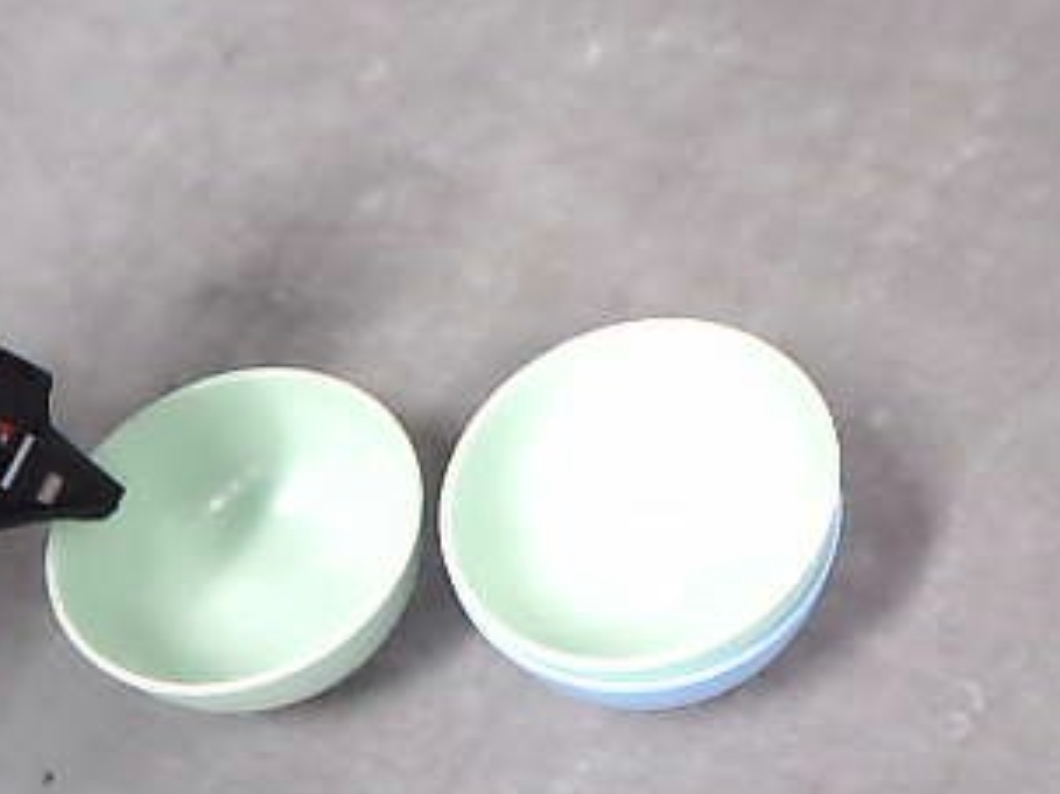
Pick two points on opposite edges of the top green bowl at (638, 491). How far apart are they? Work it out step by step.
Real span ~ 13.2 cm
Opposite edges: (442, 498), (837, 498)
Apparent span = 837 - 442 = 395 px
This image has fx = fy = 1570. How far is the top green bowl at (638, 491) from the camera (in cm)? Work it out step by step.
Distance = focal length * real span / apparent span = 1570 * 13.2 / 395 = 52.5 cm
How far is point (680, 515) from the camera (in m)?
0.576
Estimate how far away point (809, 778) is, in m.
0.527
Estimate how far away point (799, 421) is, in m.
0.520
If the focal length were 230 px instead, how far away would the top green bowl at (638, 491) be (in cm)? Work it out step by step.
Distance = focal length * real span / apparent span = 230 * 13.2 / 395 = 7.7 cm
